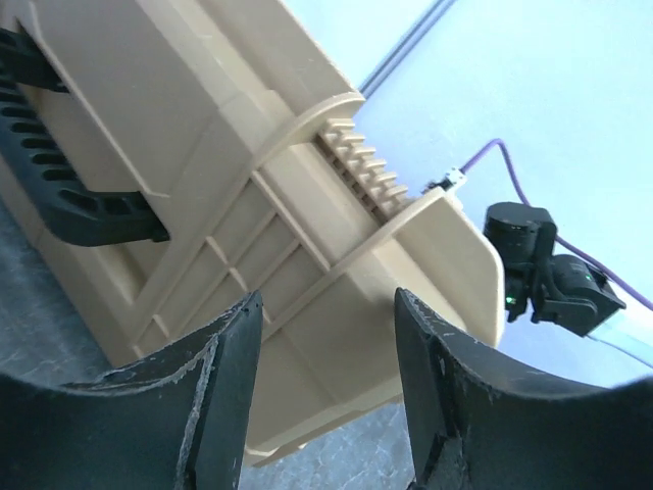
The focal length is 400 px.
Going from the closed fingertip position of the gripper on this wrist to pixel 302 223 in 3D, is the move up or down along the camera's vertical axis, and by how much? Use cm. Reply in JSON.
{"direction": "up", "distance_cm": 2.9}

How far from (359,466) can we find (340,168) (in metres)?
0.54

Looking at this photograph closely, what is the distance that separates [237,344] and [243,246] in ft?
0.27

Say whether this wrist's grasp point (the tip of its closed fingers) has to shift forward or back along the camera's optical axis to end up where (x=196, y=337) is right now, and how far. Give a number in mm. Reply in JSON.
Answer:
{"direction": "back", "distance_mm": 52}

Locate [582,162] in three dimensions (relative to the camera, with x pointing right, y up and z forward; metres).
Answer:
(0.476, 0.159, 0.756)

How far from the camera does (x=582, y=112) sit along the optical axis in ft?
2.44

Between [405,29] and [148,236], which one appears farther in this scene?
[405,29]

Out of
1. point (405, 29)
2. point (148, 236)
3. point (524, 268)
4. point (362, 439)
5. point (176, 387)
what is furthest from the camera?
point (405, 29)

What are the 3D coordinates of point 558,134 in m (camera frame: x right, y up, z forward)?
(0.440, 0.218, 0.772)

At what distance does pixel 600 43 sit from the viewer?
28.12 inches

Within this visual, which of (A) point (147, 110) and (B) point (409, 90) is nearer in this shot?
(A) point (147, 110)

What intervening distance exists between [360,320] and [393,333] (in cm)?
1.4

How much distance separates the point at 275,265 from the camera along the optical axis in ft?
0.57

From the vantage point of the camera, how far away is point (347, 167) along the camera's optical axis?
172 millimetres

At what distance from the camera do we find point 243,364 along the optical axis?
114 millimetres

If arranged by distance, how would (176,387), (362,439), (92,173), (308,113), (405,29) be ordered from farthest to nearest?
(405,29) → (362,439) → (92,173) → (308,113) → (176,387)

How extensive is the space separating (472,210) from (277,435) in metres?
0.77

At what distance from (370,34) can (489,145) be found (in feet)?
1.14

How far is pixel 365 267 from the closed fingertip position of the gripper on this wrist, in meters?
0.02

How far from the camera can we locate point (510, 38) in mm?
800

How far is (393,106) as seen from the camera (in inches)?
38.07

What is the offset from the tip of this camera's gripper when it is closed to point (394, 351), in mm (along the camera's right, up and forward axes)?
(27, -24, 16)

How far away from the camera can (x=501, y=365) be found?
78 millimetres

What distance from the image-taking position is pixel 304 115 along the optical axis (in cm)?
16.3

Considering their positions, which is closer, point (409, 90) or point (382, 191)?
point (382, 191)

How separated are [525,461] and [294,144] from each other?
0.473ft

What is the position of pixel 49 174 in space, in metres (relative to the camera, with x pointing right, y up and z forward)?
(-0.134, 0.034, 0.187)
